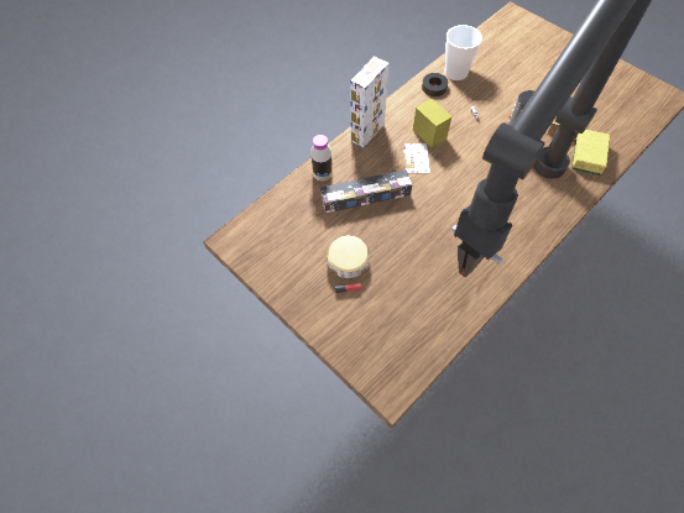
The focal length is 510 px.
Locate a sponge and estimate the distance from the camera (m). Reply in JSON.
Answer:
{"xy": [591, 152], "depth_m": 1.141}

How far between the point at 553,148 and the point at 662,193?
1.34 metres

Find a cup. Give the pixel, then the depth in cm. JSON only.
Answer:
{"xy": [460, 56], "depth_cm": 122.8}

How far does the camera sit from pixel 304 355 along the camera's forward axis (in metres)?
1.81

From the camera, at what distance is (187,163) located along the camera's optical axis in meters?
2.24

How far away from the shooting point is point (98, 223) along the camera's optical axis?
82.59 inches

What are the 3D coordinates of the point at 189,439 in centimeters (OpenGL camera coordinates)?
(-49.8, -59.9, -167.7)

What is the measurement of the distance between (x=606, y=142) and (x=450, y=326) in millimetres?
571

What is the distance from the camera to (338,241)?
1.04 m

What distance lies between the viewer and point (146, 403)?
1736 millimetres

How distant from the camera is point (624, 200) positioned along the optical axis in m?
2.10

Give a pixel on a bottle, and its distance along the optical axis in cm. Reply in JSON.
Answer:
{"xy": [322, 158], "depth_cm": 109.1}

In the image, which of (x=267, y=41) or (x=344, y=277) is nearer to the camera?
(x=344, y=277)

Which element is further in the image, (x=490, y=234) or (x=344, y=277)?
(x=344, y=277)

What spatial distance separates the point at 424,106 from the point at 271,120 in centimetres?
132.7

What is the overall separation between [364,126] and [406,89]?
228 mm

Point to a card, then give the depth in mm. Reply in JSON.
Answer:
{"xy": [416, 158], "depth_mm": 1182}

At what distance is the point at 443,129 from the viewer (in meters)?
1.17

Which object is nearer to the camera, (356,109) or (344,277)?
(344,277)

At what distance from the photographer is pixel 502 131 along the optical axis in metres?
0.65

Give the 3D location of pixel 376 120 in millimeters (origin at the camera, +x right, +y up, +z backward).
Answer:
(79, 311, -1182)
